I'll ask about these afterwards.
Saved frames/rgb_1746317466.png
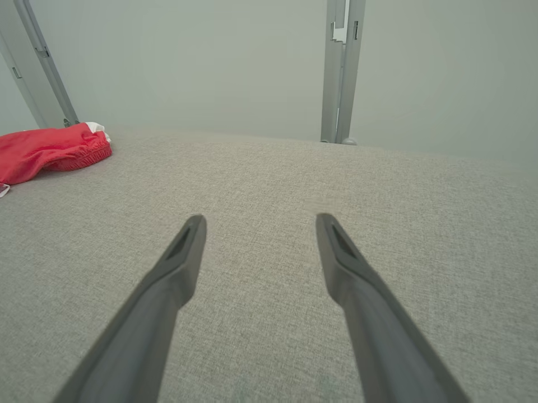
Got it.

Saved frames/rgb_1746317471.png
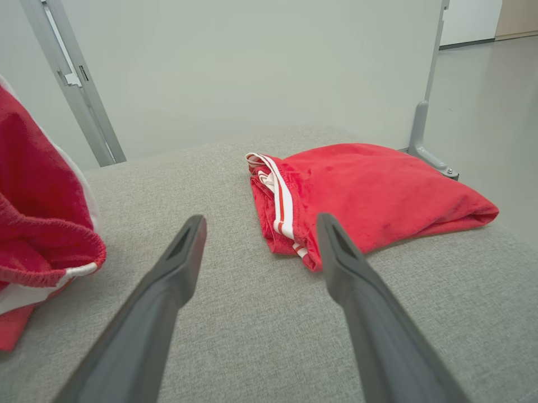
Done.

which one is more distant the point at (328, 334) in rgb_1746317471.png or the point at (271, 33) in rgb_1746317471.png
The point at (271, 33) in rgb_1746317471.png is the farther one.
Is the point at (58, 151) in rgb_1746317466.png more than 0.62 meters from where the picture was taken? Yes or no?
No
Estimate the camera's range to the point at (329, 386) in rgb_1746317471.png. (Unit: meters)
Its depth is about 0.172 meters.
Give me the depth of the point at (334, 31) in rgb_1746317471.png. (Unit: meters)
Around 0.746 meters.
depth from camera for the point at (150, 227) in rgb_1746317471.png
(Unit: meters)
The point at (150, 227) in rgb_1746317471.png sits about 0.285 meters away.
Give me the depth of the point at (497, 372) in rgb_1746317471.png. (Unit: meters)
It's 0.178 meters away.
